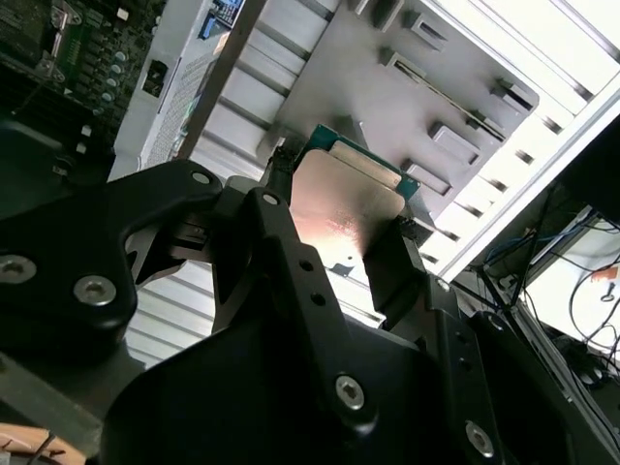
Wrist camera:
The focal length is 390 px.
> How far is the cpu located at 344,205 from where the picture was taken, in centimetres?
The camera is 14.6 cm from the cpu located at 344,205.
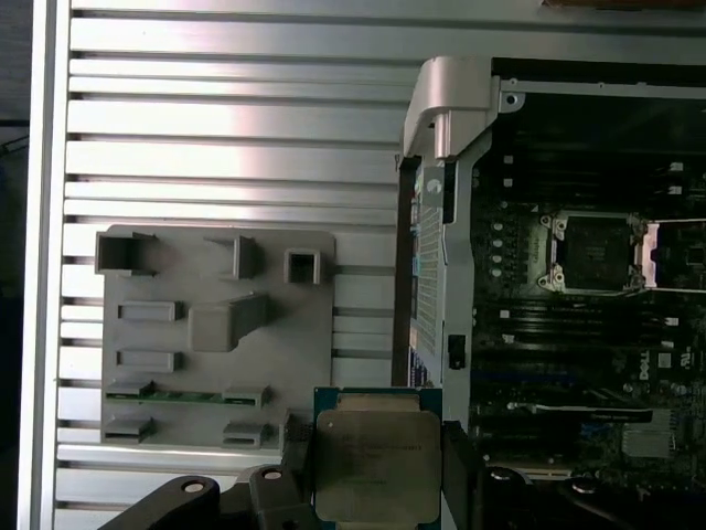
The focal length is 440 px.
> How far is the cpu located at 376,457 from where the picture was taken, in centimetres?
The camera is 14.8 cm from the cpu located at 376,457.
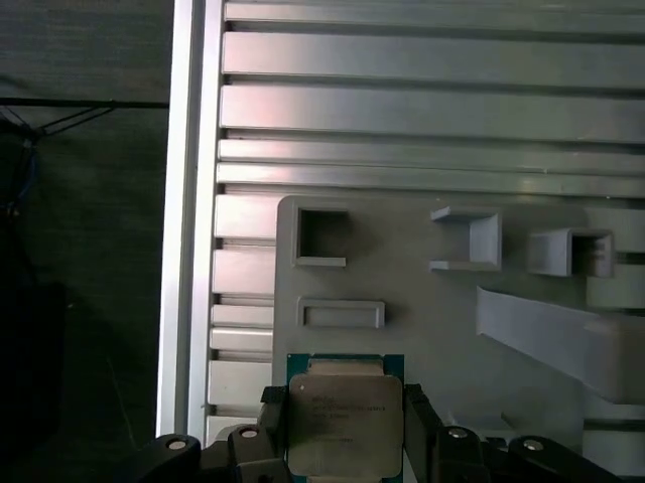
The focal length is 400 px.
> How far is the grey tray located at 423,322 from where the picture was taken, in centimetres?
The camera is 27.7 cm from the grey tray located at 423,322.
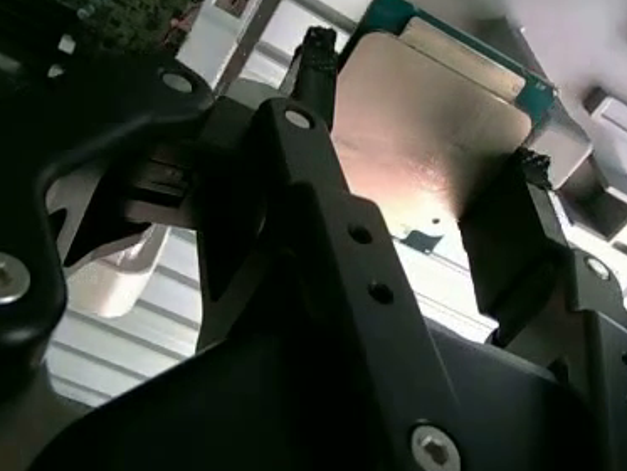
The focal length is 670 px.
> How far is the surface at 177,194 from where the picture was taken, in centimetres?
The camera is 10.6 cm from the surface at 177,194.
